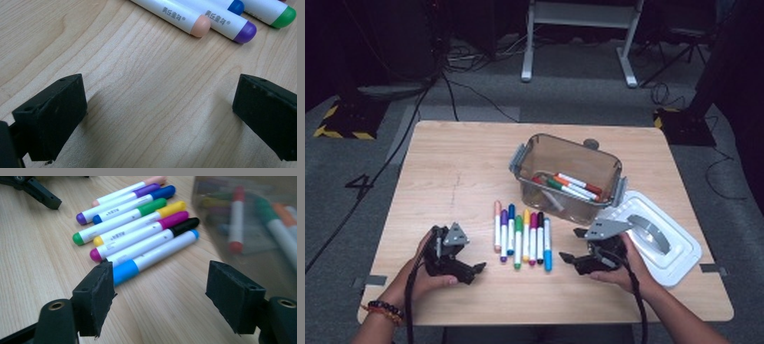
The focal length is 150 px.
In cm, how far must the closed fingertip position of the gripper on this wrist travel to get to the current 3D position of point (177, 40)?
3.7

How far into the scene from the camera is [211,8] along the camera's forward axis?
108mm

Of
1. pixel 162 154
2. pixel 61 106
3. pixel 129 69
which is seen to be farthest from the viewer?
pixel 129 69

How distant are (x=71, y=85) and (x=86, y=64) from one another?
4.0 cm

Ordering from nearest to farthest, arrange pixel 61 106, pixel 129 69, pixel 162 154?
1. pixel 61 106
2. pixel 162 154
3. pixel 129 69

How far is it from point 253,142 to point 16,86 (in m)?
0.152

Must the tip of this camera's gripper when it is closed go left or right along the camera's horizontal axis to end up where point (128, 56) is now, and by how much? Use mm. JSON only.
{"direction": "left", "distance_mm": 24}

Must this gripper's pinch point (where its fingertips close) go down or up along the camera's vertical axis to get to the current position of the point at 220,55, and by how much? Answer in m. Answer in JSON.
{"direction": "up", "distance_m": 0.023}

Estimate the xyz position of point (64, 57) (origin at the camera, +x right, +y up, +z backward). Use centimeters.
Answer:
(-6.1, 2.0, -10.9)

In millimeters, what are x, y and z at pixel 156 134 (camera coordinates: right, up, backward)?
(5, -29, -89)

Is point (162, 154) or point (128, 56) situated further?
point (128, 56)

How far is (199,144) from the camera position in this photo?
8.7cm

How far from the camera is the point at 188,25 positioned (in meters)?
0.106

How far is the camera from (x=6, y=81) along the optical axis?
10.1cm

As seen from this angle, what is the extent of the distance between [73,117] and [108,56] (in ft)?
0.173

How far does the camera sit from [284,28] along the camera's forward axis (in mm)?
120

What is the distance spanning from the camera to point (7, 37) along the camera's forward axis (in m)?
0.115

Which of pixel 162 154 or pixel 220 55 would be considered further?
pixel 220 55

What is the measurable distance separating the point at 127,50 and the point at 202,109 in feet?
0.217

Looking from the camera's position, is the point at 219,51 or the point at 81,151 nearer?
the point at 81,151

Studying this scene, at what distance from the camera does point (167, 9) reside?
4.32 inches

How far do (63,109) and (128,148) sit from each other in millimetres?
42

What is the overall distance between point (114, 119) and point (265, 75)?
0.106 m

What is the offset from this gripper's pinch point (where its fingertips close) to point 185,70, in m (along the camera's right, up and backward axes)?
(0.016, 0.012, 0.006)

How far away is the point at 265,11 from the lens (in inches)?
4.40

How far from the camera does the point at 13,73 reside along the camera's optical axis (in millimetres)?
103

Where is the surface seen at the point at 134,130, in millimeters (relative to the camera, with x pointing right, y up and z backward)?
(-8, -27, -90)
